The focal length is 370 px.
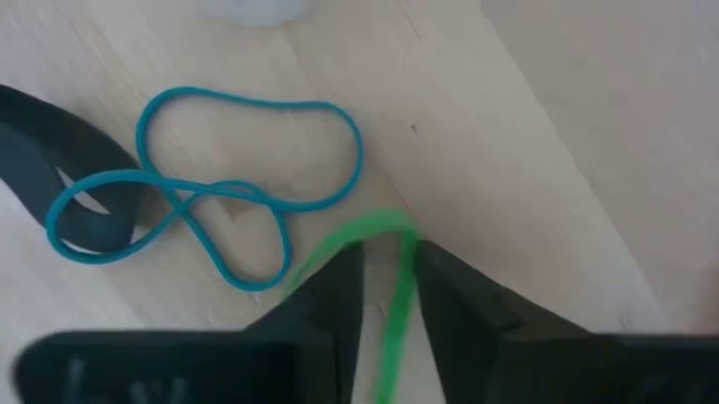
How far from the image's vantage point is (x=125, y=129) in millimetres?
108

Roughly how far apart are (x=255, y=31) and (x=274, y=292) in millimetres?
76

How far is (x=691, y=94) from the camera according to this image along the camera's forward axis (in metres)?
0.097

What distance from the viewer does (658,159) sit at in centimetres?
9.9

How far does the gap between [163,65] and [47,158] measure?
1.52 inches

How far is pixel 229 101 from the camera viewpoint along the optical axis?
0.105m

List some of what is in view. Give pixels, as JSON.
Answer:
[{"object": "teal band", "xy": [215, 185]}, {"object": "black band", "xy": [67, 168]}, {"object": "green band", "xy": [396, 282]}]

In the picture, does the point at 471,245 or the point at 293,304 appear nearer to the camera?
the point at 293,304

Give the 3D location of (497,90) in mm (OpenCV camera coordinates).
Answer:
(38, -31, 100)

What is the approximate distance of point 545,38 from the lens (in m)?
0.097

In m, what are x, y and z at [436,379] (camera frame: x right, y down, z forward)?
(0.024, 0.055, 0.112)

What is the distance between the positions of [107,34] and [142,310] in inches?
3.32

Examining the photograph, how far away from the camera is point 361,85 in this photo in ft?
0.335

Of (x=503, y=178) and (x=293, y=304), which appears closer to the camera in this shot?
(x=293, y=304)

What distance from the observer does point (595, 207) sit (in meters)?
0.102

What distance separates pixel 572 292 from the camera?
106mm

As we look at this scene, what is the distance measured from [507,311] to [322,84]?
2.93 inches

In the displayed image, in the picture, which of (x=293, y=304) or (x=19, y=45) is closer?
(x=293, y=304)
